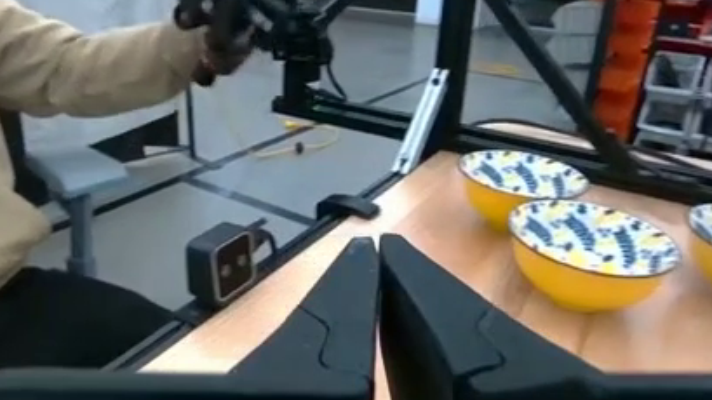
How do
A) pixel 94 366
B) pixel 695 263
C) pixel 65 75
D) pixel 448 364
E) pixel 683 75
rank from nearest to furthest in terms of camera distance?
pixel 448 364
pixel 695 263
pixel 94 366
pixel 65 75
pixel 683 75

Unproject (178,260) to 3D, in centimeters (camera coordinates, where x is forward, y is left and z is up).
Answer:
(213.1, 67.5, -22.7)

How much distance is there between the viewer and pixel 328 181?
2.903 m

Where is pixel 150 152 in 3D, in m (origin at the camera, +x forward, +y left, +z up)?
(3.006, 1.118, 0.260)

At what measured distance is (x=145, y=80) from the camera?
0.685m

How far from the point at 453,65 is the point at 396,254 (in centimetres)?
67.6

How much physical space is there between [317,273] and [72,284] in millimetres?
416

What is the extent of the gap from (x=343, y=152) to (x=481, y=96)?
3.548 ft

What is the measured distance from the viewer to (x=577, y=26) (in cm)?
284.7

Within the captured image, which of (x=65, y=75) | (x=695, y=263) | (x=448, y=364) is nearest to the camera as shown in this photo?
(x=448, y=364)

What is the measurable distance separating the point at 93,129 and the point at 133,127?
0.966 feet

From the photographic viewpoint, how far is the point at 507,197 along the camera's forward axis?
1.724 feet

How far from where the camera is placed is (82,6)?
2.261m

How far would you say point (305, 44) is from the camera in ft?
2.706

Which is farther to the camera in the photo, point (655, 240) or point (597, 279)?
point (655, 240)

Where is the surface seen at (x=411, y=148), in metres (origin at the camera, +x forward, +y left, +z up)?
(0.720, -0.068, 0.065)

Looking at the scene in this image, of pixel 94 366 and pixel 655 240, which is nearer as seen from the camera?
pixel 655 240

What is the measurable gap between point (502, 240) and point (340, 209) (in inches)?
6.36

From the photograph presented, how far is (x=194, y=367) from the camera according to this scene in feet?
1.187

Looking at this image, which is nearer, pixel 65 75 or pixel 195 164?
pixel 65 75

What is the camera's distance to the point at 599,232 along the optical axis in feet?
1.638

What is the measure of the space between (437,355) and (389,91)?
14.334ft

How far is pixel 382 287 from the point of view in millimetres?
89
